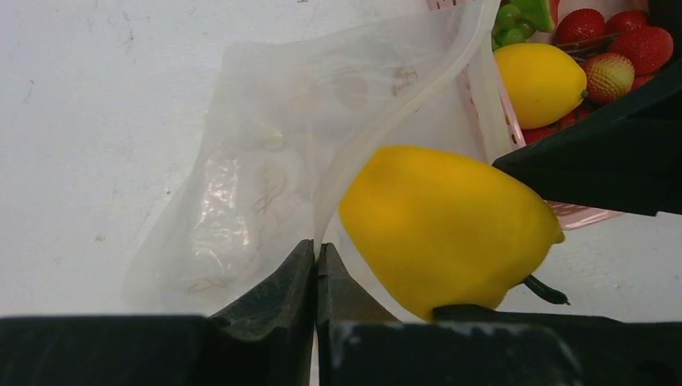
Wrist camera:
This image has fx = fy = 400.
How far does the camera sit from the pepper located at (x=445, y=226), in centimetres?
14.9 centimetres
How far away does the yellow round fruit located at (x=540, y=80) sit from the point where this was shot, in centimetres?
29.3 centimetres
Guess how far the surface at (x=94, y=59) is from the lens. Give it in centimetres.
35.2 centimetres
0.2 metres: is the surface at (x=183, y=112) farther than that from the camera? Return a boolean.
true
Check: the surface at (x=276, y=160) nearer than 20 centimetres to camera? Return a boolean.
false
